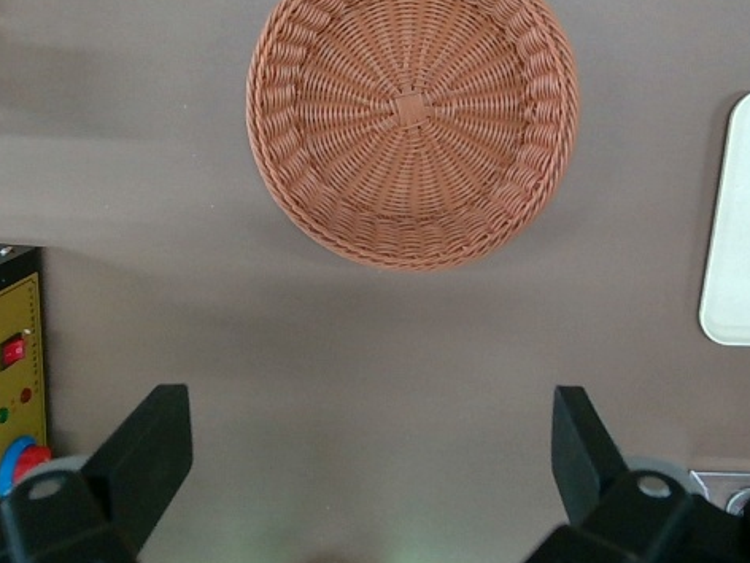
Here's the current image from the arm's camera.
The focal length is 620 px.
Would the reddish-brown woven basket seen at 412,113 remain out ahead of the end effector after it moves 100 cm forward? Nope.
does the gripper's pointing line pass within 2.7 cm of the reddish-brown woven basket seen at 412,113 Nope.
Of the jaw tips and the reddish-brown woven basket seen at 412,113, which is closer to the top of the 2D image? The reddish-brown woven basket seen at 412,113.
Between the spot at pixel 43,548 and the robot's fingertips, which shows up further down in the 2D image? The spot at pixel 43,548.
